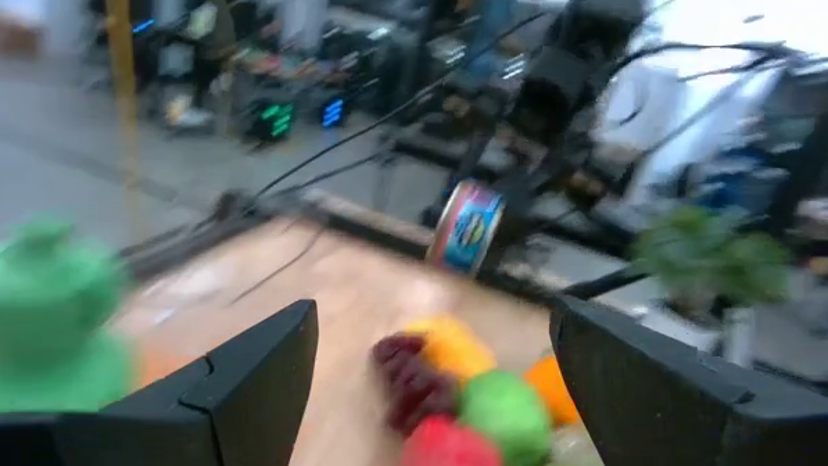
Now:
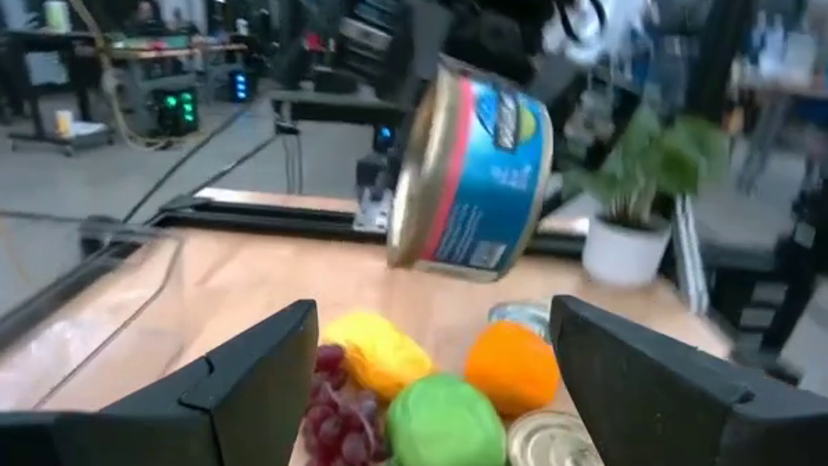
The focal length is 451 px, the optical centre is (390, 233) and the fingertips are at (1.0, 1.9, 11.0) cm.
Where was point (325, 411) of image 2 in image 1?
[412, 374]
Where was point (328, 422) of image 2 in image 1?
[415, 381]
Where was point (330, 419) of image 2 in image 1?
[418, 378]
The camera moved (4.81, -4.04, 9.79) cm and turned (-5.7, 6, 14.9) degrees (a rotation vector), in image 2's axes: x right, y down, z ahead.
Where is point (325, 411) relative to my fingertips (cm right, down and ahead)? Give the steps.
Same point in image 1: (412, 374)
Lens distortion: small
With the camera's turn undone = (412, 374) rotated by (5.7, -6, -14.9) degrees = (394, 322)
Parallax in y = 322 - 411 = -89 px
Pixels from centre = 322 - 233 = 89 px
Depth = (focal length * move down - pixels from centre * move ahead) / parallax = (451 * (-4.04) - 89 * 9.79) / (-89) = (-1822.04 - 871.31) / (-89) = -2693.35 / (-89) = 30.3 cm
Right of the camera = (x - centre x) * depth / focal length = (325 - 390) * 30.3 / 451 = -4.4 cm
Down from the camera = (y - centre y) * depth / focal length = (411 - 233) * 30.3 / 451 = 12.0 cm
Offset = (right, down, depth) - fingertips = (-4.4, 12.0, 30.3) - (1.0, 1.9, 11.0) = (-5.4, 10.1, 19.3) cm
Between the fingers? no
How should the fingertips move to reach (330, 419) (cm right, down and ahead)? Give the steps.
Same point in image 1: (418, 378)
Lens distortion: small
With the camera's turn undone = (418, 378) rotated by (5.7, -6, -14.9) degrees = (401, 324)
Parallax in y = 324 - 419 = -95 px
Pixels from centre = 324 - 233 = 91 px
Depth = (focal length * move down - pixels from centre * move ahead) / parallax = (451 * (-4.04) - 91 * 9.79) / (-95) = (-1822.04 - 890.89) / (-95) = -2712.93 / (-95) = 28.6 cm
Right of the camera = (x - centre x) * depth / focal length = (330 - 390) * 28.6 / 451 = -3.8 cm
Down from the camera = (y - centre y) * depth / focal length = (419 - 233) * 28.6 / 451 = 11.8 cm
Offset = (right, down, depth) - fingertips = (-3.8, 11.8, 28.6) - (1.0, 1.9, 11.0) = (-4.8, 9.9, 17.6) cm
Between the fingers? no
